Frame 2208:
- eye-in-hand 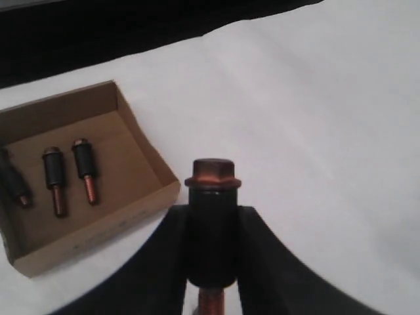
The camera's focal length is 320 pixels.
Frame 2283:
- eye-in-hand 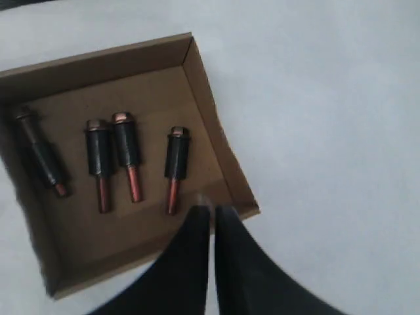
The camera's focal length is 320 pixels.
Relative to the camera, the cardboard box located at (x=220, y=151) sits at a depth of 270 mm.
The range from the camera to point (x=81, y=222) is 245 mm.
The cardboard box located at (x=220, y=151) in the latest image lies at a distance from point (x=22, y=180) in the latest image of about 145 mm.
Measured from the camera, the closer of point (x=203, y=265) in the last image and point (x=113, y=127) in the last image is point (x=203, y=265) in the last image.
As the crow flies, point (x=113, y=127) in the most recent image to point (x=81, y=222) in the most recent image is 75 mm.
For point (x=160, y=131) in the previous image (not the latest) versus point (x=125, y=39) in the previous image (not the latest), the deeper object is point (x=125, y=39) in the previous image (not the latest).
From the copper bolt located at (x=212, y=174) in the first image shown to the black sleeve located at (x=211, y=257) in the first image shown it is 27 mm.
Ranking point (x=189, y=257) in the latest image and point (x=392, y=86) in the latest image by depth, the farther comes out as point (x=392, y=86) in the latest image.
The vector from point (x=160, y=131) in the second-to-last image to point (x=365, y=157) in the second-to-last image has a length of 269 mm.
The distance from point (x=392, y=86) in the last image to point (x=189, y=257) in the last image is 348 mm.
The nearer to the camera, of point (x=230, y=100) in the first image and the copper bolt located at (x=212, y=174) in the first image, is the copper bolt located at (x=212, y=174) in the first image.
